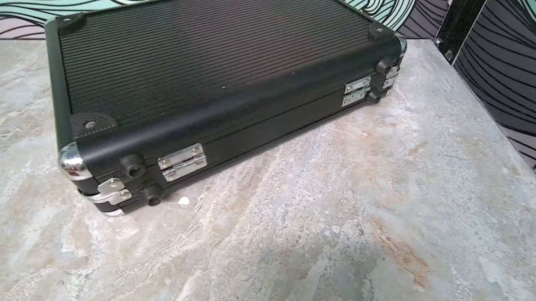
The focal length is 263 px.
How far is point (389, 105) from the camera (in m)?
0.291
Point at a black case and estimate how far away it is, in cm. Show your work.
Pixel: (211, 64)
Endpoints: (55, 122), (403, 55)
Apparent span = √((403 − 55)² + (122 − 55)²) = 354 px
Real span ≈ 30.7 cm
Depth = focal length × real span ÷ apparent span = 263 × 30.7 ÷ 354 = 22.8 cm
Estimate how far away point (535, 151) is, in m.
0.287
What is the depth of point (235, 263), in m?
0.181
